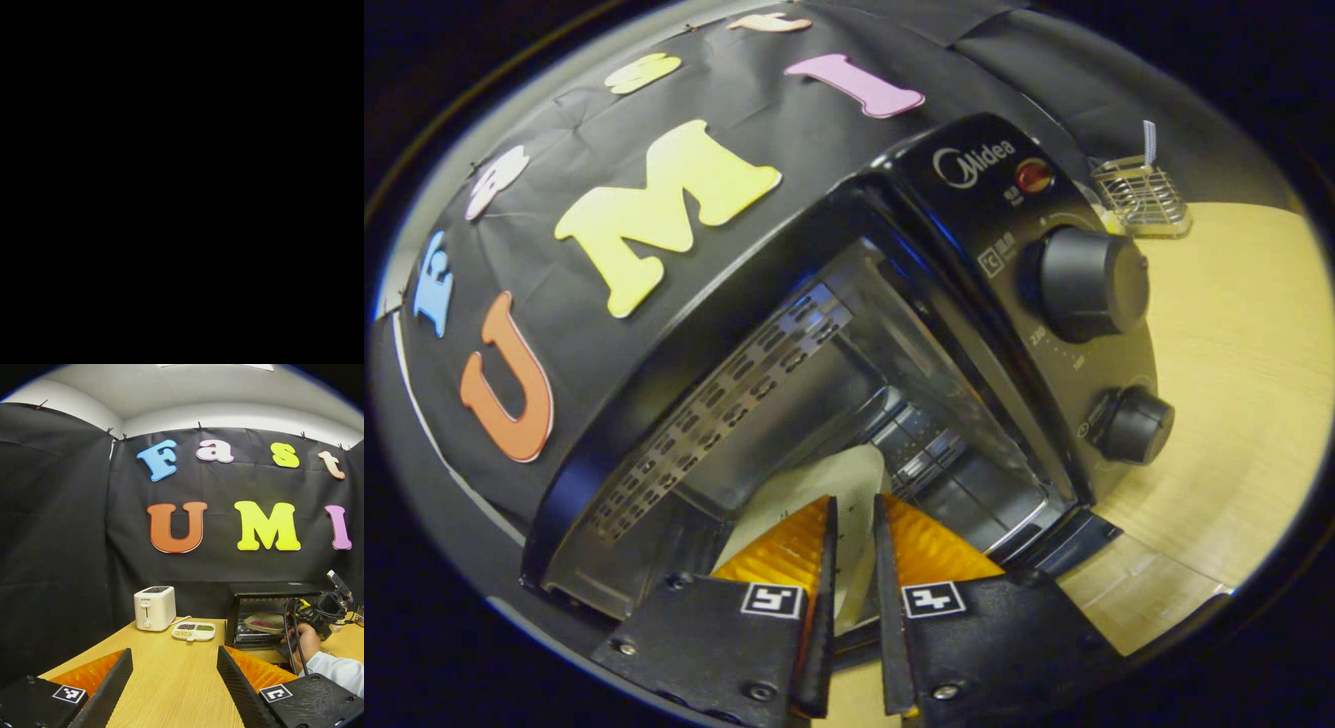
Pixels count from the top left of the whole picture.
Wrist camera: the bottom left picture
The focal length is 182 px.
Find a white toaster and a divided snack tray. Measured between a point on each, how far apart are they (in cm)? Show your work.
White toaster: pixel (155, 608), depth ≈ 61.0 cm
Divided snack tray: pixel (193, 631), depth ≈ 59.6 cm
Gap in the image plane ≈ 16.2 cm
Depth gap = 61.0 - 59.6 = 1.4 cm
Straight-line distance = sqrt(gap in the image plane^2 + depth gap^2) = sqrt(16.2^2 + 1.4^2) = 16.3 cm
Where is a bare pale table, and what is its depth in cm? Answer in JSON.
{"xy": [167, 671], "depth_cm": 37.4}
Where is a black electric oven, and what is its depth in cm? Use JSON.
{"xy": [270, 614], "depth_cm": 56.9}
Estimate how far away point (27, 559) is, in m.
0.56
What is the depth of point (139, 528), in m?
0.90
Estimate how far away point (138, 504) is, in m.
0.90
